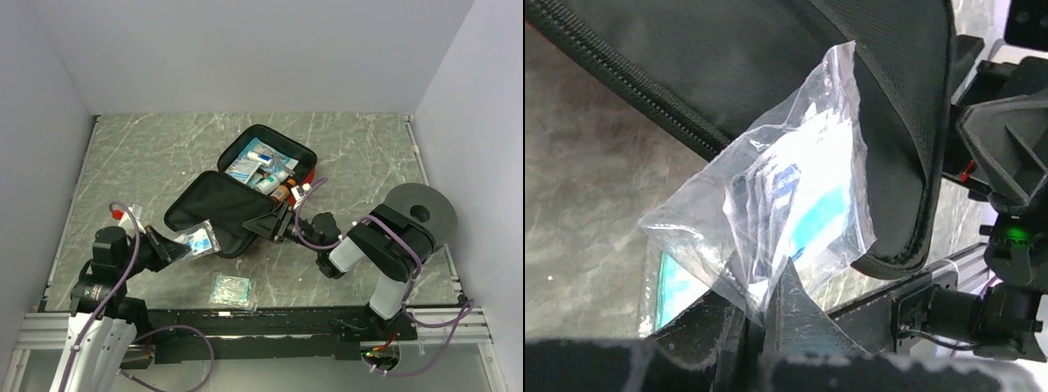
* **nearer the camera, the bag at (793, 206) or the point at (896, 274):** The bag at (793, 206).
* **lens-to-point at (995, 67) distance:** 0.332 m.
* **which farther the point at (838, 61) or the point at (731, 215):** The point at (838, 61).
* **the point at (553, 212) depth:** 0.230 m.
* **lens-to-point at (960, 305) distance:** 0.561 m.
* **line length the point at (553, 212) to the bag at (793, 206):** 0.152 m.
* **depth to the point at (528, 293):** 0.222 m.
